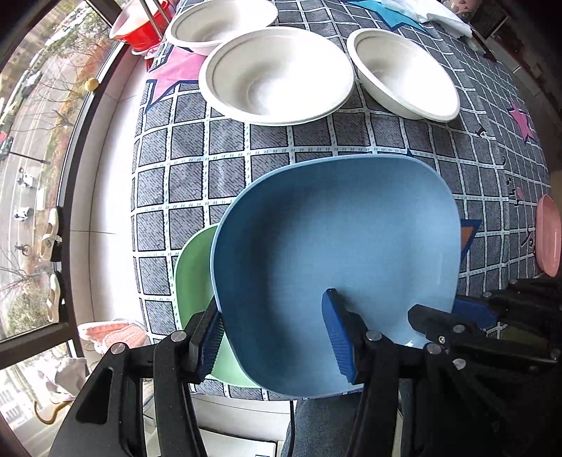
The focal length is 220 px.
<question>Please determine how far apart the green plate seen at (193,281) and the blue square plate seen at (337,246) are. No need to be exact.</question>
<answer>125 millimetres.</answer>
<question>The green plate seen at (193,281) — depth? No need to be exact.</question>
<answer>177 millimetres.</answer>
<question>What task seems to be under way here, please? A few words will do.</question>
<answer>Moving or stacking dishes</answer>
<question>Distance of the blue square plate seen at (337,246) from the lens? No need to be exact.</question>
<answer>123 millimetres.</answer>
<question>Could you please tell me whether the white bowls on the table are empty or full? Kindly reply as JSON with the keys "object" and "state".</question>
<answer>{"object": "white bowls", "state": "empty"}</answer>
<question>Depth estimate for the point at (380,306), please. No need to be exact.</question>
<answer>129 millimetres.</answer>
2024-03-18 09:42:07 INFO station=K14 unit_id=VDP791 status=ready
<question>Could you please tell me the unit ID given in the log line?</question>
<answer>The unit ID is VDP791.</answer>
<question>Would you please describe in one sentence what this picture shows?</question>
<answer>A black gripper is at a blue dish that partly covers a green one, on a table with a grey checked cloth and several white bowls, next to a window.</answer>
